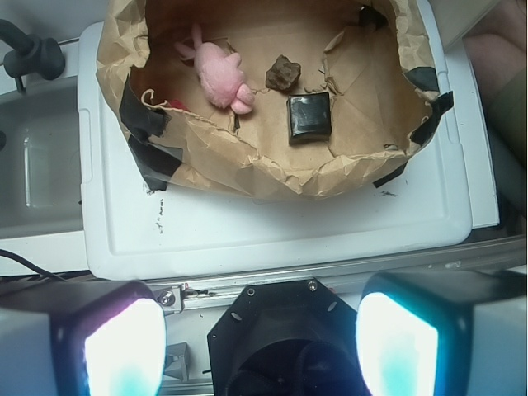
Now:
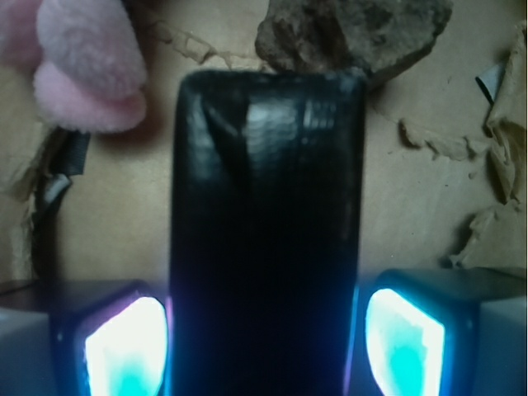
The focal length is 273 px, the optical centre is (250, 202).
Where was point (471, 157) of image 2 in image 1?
[325, 89]
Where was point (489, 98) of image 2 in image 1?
[324, 72]
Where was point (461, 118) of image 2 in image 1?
[319, 81]
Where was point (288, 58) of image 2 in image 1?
[274, 86]
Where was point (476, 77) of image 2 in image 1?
[319, 69]
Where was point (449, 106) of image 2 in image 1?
[314, 79]
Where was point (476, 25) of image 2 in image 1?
[315, 56]
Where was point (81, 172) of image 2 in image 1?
[239, 127]
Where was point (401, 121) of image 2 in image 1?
[304, 88]
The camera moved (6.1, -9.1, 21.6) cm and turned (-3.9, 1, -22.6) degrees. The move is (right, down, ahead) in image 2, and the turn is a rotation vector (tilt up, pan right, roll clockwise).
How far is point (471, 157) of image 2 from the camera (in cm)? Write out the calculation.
In image 1: (325, 89)
Lens distortion: too large to triangulate
Depth by eye ≈ 6.8 cm
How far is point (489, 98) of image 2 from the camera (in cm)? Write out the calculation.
In image 1: (324, 72)
Lens distortion: too large to triangulate
Depth by eye ≈ 6.9 cm
